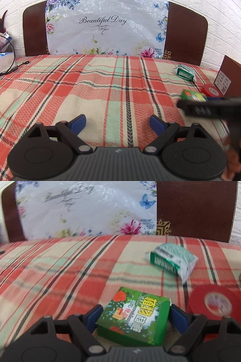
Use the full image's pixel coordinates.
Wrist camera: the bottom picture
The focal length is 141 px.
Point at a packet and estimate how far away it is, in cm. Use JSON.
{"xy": [173, 260], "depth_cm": 18.9}
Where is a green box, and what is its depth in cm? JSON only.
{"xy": [135, 315], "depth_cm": 10.9}
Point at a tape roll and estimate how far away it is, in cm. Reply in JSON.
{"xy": [218, 303], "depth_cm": 13.5}
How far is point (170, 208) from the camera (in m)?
0.292
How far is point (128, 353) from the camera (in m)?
0.053
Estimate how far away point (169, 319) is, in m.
0.118
